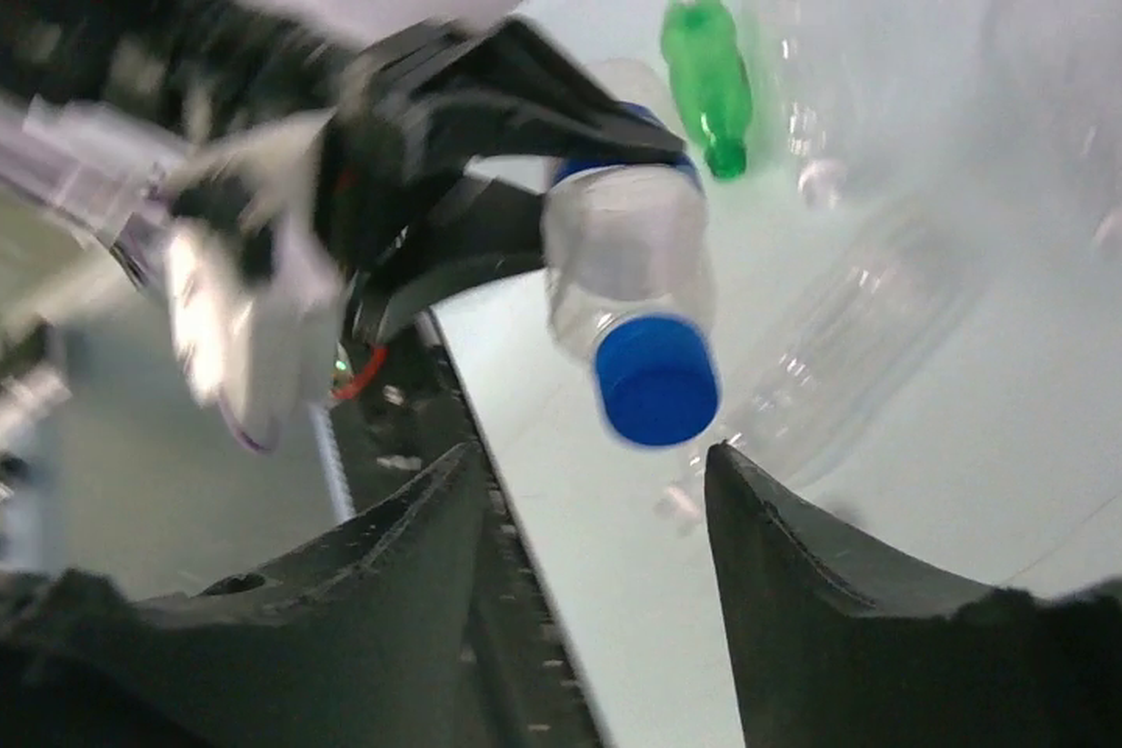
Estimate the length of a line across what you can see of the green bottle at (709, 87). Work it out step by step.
Real size ≈ 5.6 cm
Edge pixels: (674, 96), (747, 79)
Apparent size = sqrt((747 - 674)^2 + (96 - 79)^2) = 75 px
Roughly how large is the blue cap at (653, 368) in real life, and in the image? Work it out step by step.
Real size ≈ 3.2 cm
Edge pixels: (640, 317), (672, 444)
Apparent size = sqrt((672 - 640)^2 + (444 - 317)^2) = 131 px
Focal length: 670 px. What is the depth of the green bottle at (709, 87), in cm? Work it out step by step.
Depth = focal length * real size / apparent size = 670 * 5.6 / 75 = 50.0 cm
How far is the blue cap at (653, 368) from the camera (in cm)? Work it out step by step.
Depth = focal length * real size / apparent size = 670 * 3.2 / 131 = 16.4 cm
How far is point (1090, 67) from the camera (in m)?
0.454
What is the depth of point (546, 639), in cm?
44.2
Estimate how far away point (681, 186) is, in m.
0.197
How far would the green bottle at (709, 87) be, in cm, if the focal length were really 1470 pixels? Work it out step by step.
Depth = focal length * real size / apparent size = 1470 * 5.6 / 75 = 109.8 cm
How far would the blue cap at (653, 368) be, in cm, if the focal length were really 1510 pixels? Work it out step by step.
Depth = focal length * real size / apparent size = 1510 * 3.2 / 131 = 36.9 cm
